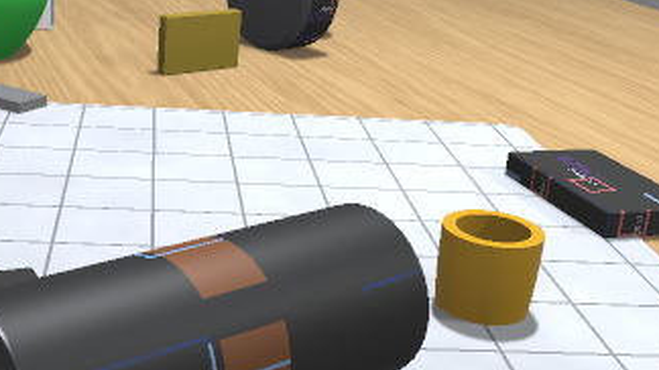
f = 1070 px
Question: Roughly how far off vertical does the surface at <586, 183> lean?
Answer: roughly 89°

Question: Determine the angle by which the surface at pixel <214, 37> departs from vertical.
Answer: roughly 0°

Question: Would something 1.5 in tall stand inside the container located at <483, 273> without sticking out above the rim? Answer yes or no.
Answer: no

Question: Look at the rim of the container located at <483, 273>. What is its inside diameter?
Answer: roughly 1.0 in

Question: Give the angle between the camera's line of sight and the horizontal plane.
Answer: roughly 19°

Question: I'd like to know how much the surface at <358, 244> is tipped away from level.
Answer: roughly 29°

